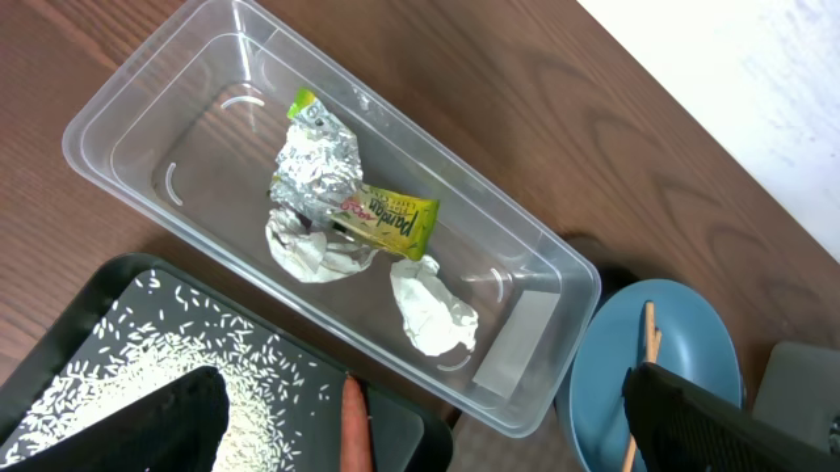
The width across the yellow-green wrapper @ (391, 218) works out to 67 millimetres.
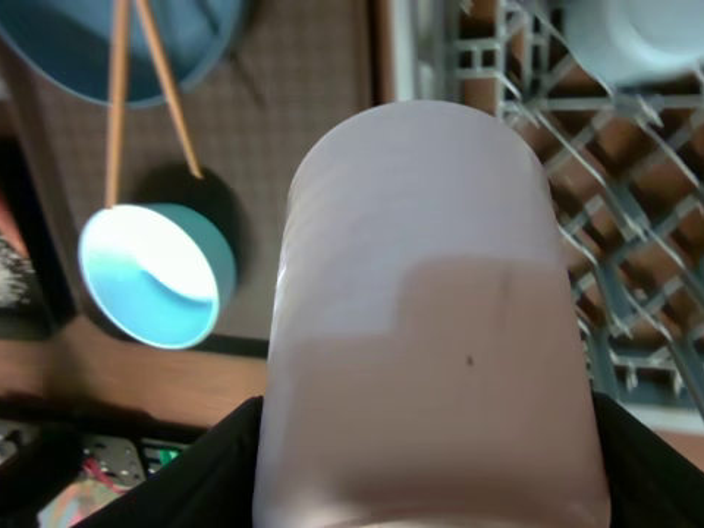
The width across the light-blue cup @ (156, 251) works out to 122 millimetres.
